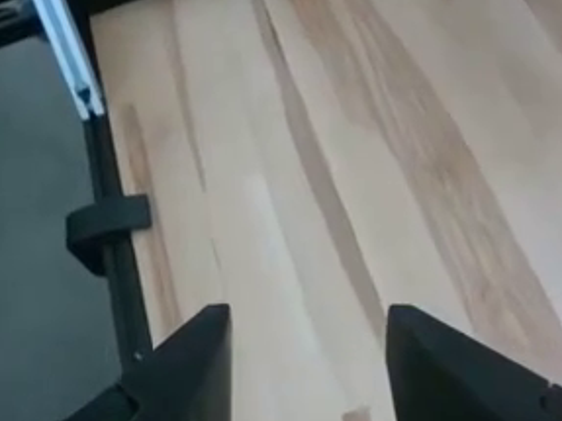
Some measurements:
[request] Find the depth of point (55, 26). Answer in a sentence.
[reply] The camera sees point (55, 26) at a depth of 47.0 centimetres.
[request] Between point (55, 26) and point (515, 384), how far is it? Answer in a sentence.
[reply] Measured point to point, point (515, 384) and point (55, 26) are 46.8 centimetres apart.
[request] How far apart, point to point, are point (235, 169) and point (318, 296)? Answer in a sentence.
[reply] Measured point to point, point (235, 169) and point (318, 296) are 11.1 centimetres apart.
[request] How far would I have to move to get from point (292, 273) to point (318, 194) in a straight line? Answer in a sentence.
[reply] The real-world distance between point (292, 273) and point (318, 194) is approximately 5.8 centimetres.
[request] Distance of point (235, 169) from the lens? Answer in a sentence.
[reply] The depth at point (235, 169) is 44.6 centimetres.
[request] ok so point (515, 384) and point (318, 296), which one is further away from the camera in this shot
Answer in a sentence.
[reply] Between point (515, 384) and point (318, 296), the greater distance from the camera belongs to point (318, 296).
